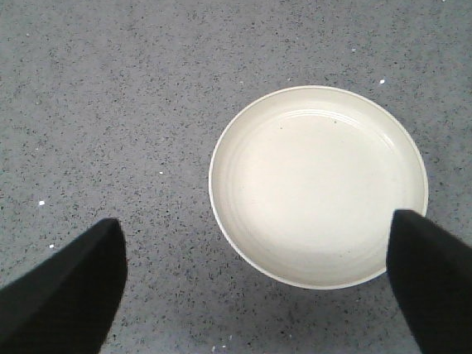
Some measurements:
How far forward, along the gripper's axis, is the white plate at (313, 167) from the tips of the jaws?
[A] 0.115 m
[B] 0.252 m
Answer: [B] 0.252 m
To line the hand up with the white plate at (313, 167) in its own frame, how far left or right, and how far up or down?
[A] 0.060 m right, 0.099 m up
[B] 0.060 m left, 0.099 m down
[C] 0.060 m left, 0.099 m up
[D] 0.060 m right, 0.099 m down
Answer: [D] 0.060 m right, 0.099 m down
